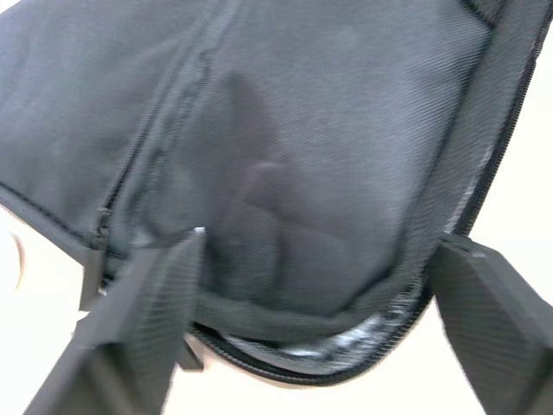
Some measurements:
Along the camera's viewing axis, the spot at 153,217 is 11.8 cm out.
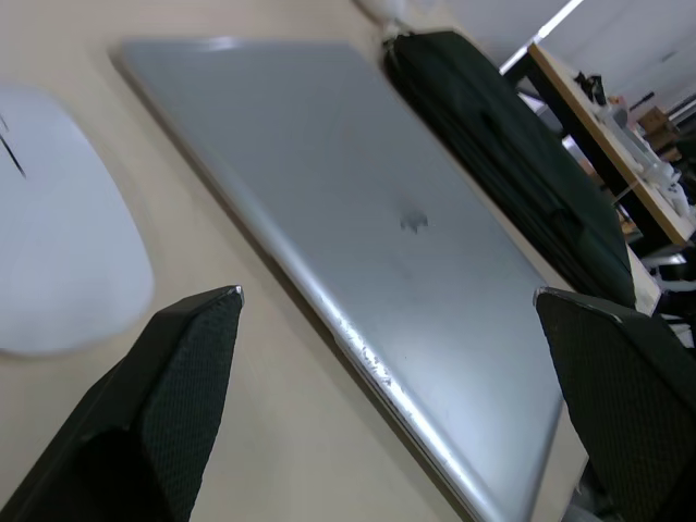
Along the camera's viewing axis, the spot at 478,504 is 17.7 cm out.
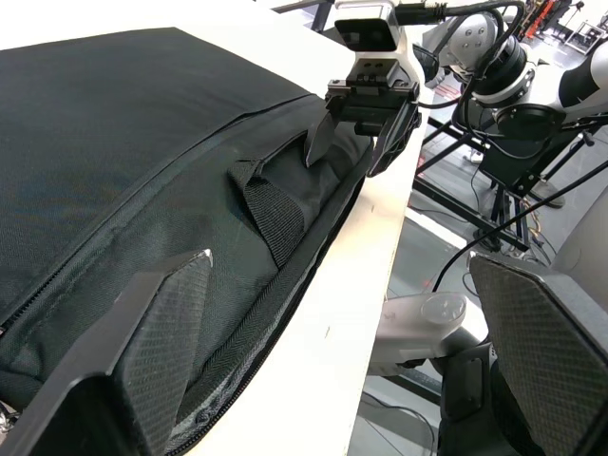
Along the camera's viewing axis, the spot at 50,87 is 26.7 cm out.
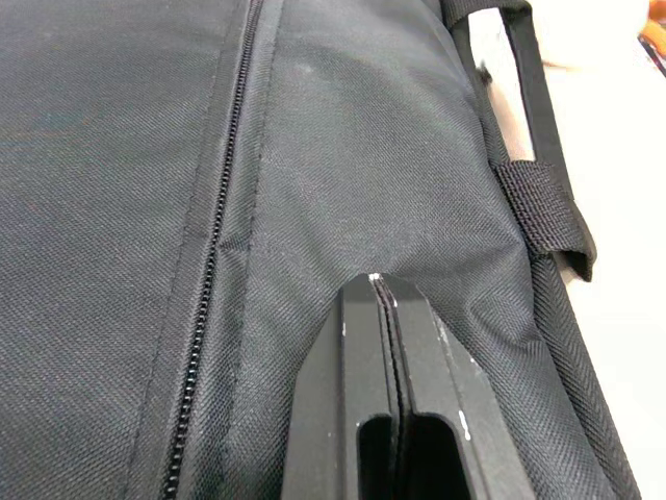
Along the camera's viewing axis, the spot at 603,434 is 8.7 cm out.
